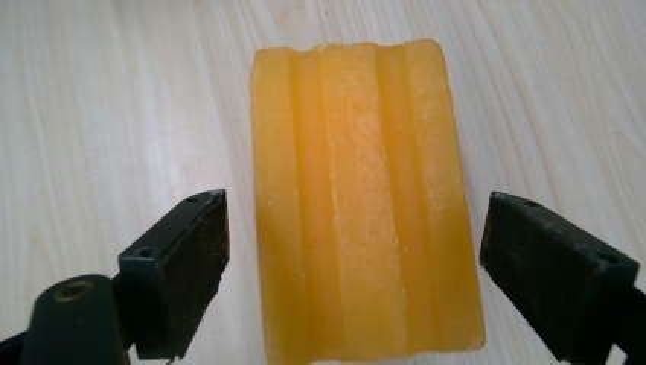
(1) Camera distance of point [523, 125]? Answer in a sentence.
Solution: Point [523, 125] appears at a camera distance of 8.0 in.
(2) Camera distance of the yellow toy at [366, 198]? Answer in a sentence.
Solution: The yellow toy at [366, 198] appears at a camera distance of 4.3 in.
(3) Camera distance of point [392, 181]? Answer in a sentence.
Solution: Point [392, 181] appears at a camera distance of 4.4 in.
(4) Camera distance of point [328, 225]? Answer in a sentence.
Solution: Point [328, 225] appears at a camera distance of 4.3 in.
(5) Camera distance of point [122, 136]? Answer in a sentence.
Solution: Point [122, 136] appears at a camera distance of 7.9 in.
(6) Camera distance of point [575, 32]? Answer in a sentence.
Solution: Point [575, 32] appears at a camera distance of 8.3 in.
